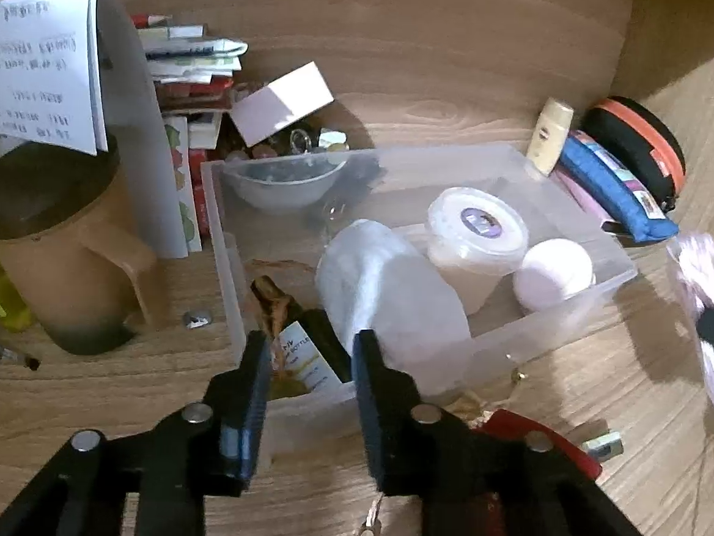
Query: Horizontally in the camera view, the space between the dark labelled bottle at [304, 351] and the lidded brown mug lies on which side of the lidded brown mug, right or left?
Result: right
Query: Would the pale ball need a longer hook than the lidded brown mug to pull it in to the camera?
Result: yes
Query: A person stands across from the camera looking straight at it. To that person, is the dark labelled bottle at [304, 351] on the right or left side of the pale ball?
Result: right
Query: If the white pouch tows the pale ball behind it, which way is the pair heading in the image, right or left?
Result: left
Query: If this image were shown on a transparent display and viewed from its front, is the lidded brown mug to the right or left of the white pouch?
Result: left
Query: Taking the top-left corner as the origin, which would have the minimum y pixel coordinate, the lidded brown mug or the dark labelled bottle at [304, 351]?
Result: the lidded brown mug
